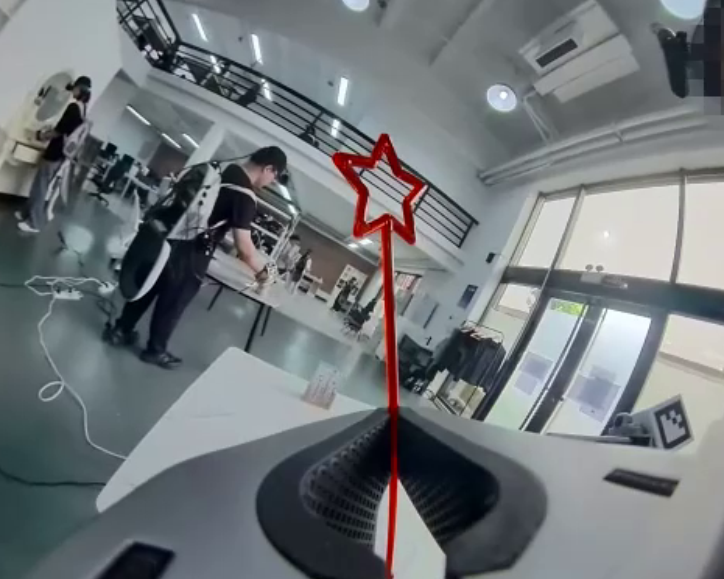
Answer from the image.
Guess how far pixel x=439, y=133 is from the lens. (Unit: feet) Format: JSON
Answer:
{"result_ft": 14.3}
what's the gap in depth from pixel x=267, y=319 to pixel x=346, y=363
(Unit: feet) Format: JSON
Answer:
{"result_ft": 2.4}
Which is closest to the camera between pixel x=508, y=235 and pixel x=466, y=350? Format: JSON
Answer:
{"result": "pixel x=466, y=350"}
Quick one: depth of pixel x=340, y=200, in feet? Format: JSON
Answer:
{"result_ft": 14.5}
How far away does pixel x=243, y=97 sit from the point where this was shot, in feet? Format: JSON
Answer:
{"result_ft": 12.4}
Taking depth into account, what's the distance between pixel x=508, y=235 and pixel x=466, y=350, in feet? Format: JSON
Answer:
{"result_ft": 7.6}
